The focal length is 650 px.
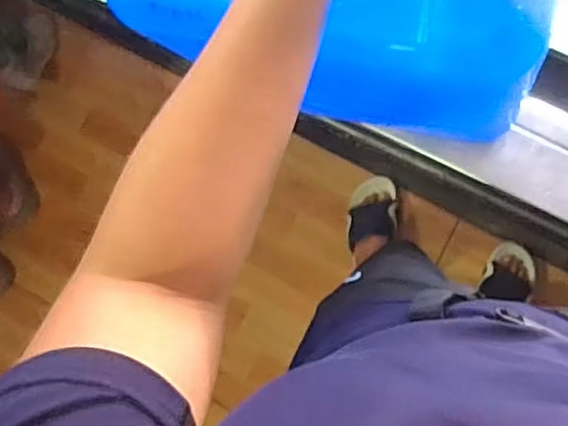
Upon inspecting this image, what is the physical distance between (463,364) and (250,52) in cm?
19.6

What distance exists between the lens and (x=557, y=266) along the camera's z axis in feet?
4.230

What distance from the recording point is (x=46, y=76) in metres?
1.605

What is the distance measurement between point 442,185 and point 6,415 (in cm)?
117.9

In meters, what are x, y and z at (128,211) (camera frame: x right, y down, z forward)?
(-0.074, -0.002, 0.340)

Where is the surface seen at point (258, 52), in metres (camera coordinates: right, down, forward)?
(-0.011, -0.081, 0.328)

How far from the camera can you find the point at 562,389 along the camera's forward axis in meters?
0.326

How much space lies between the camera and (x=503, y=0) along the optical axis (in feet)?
1.194

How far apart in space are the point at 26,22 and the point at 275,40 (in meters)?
1.382

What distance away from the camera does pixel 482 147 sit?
2.410ft

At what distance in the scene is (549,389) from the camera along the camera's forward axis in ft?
1.065

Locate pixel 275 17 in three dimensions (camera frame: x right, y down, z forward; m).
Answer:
(-0.003, -0.098, 0.323)

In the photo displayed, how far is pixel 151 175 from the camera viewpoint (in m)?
0.335

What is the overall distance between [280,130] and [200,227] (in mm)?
65

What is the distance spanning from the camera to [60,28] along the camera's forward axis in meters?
1.584

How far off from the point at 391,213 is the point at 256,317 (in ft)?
1.227

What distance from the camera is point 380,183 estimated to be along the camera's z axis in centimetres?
133.7
